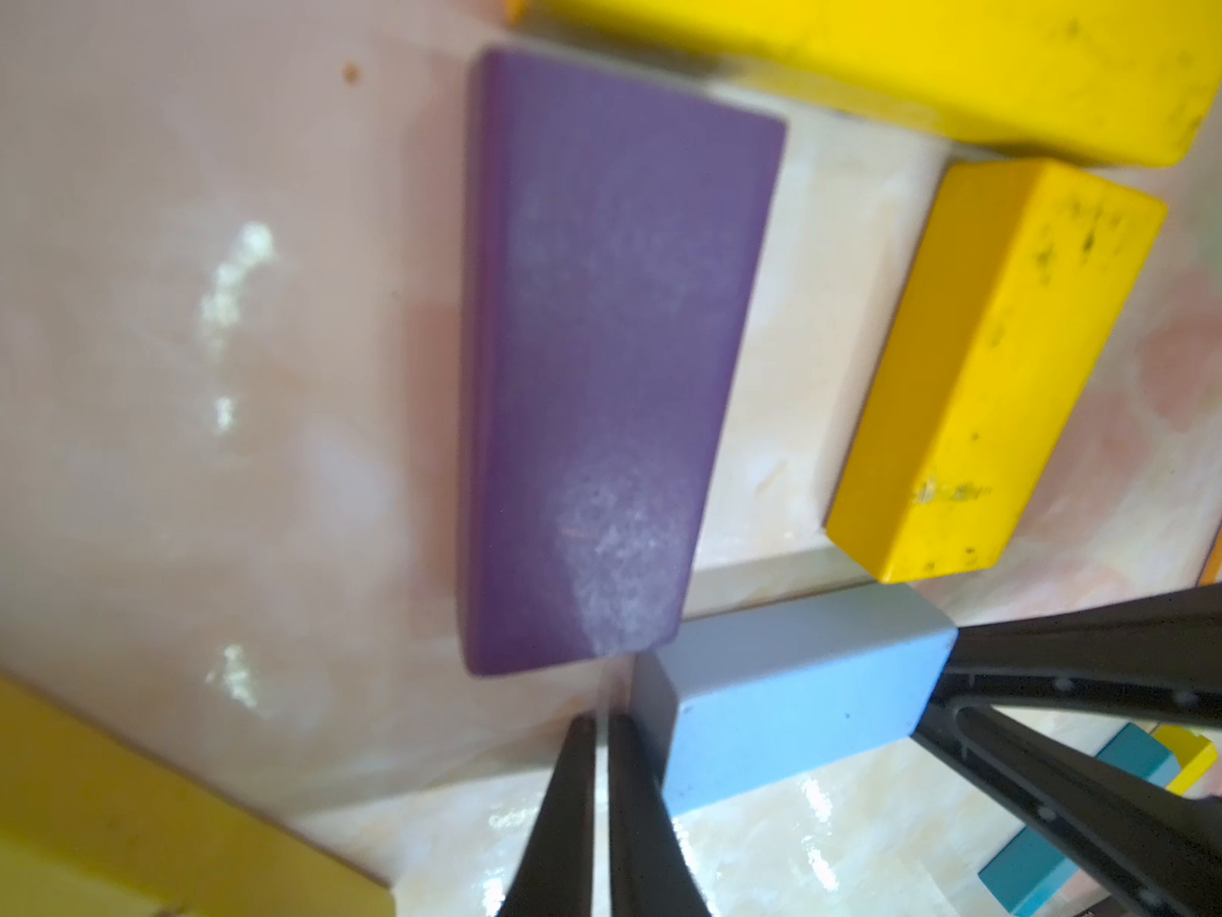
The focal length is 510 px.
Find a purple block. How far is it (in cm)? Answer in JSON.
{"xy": [622, 176], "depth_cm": 4.5}
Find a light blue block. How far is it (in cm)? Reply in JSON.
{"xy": [800, 682], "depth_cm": 8.5}
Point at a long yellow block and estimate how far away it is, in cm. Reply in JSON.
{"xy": [1035, 243], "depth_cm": 6.6}
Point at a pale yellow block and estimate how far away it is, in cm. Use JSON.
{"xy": [31, 769], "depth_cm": 5.5}
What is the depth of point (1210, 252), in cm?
10.5
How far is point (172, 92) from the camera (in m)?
0.04
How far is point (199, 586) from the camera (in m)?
0.06
